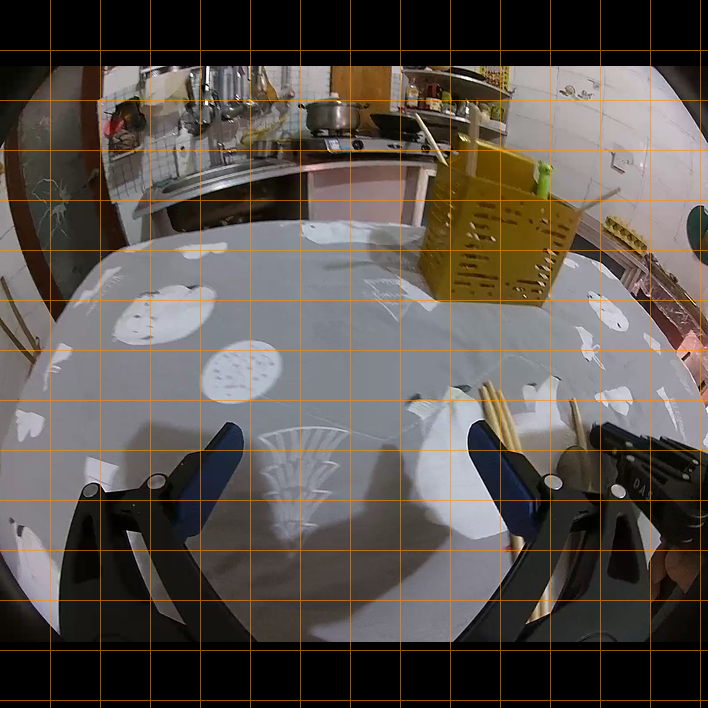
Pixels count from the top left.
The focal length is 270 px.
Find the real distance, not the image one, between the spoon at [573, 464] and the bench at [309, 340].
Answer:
roughly 22.6 cm
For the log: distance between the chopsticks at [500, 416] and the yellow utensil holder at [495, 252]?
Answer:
roughly 15.3 cm
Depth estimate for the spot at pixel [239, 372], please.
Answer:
roughly 18.7 cm
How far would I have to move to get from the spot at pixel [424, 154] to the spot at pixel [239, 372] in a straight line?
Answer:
roughly 140.7 cm
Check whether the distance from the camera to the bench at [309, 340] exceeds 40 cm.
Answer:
nope
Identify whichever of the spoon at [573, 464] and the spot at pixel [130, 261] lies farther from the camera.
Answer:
the spot at pixel [130, 261]
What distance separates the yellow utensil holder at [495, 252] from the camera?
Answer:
roughly 22.6 cm
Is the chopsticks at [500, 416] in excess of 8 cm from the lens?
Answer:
yep
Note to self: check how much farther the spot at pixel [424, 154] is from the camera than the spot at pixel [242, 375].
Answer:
roughly 90.6 cm
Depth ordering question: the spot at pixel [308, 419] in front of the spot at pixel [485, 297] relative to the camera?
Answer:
yep
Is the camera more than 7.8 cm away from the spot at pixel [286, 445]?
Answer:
yep
